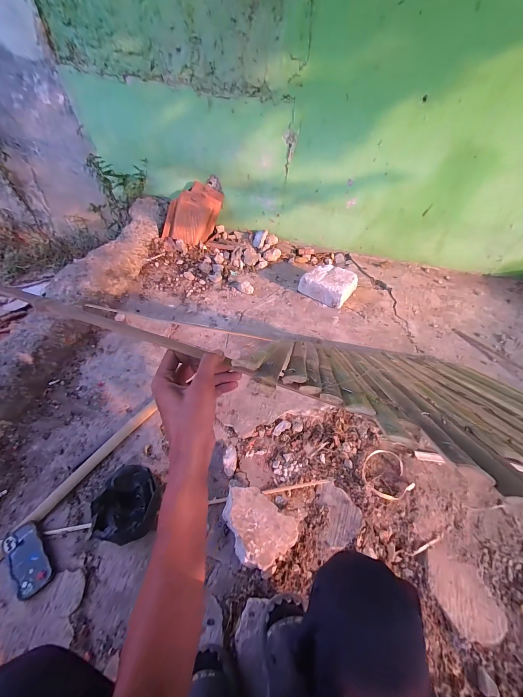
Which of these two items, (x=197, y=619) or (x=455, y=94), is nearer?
(x=197, y=619)

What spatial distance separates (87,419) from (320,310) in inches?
41.61

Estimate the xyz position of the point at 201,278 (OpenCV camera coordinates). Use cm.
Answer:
(-32.1, -37.6, 156.8)

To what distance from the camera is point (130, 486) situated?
82.3 cm

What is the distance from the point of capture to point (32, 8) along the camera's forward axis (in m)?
1.396

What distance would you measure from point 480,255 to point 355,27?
1144 mm

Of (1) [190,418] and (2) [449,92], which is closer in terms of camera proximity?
(1) [190,418]

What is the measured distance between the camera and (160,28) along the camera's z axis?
4.191ft

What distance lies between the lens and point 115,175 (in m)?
1.789

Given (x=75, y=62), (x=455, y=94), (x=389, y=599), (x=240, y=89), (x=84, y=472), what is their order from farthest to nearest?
(x=75, y=62), (x=240, y=89), (x=455, y=94), (x=84, y=472), (x=389, y=599)

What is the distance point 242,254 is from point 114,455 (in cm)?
118.6

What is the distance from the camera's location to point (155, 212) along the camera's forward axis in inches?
70.53

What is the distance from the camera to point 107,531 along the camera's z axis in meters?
0.741

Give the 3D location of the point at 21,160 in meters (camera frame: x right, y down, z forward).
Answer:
(-1.661, -1.303, 2.029)

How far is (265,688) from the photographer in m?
0.578

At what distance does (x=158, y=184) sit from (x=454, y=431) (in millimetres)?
1989

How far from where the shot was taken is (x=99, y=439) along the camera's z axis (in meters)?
0.999

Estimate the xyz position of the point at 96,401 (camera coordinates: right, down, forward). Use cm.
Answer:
(-60.9, 19.6, 108.2)

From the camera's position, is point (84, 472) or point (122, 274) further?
point (122, 274)

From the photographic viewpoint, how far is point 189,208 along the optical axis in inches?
65.81

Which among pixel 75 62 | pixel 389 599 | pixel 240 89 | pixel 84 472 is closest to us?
pixel 389 599

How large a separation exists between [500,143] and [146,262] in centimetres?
169.9

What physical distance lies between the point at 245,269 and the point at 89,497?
1.239 metres
